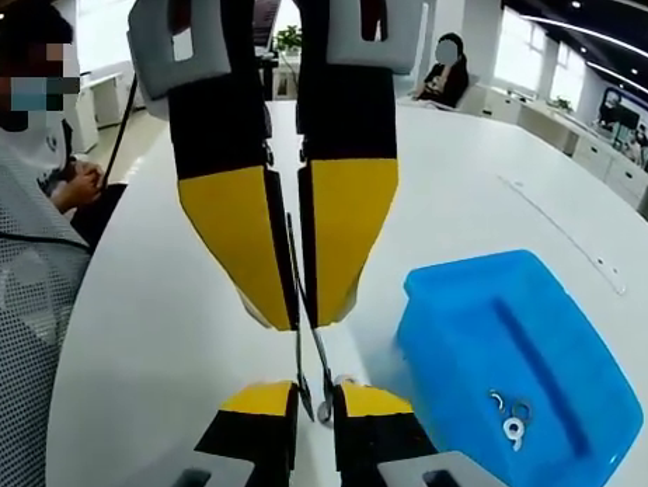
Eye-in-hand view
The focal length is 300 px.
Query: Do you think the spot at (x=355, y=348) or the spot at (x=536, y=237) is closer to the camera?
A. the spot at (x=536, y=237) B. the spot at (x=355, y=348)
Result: B
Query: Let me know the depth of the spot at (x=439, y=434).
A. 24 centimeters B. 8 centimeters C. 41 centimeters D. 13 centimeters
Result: D
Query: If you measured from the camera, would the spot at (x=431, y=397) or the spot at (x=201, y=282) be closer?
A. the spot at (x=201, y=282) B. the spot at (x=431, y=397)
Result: B
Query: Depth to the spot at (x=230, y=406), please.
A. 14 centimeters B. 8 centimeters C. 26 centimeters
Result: B
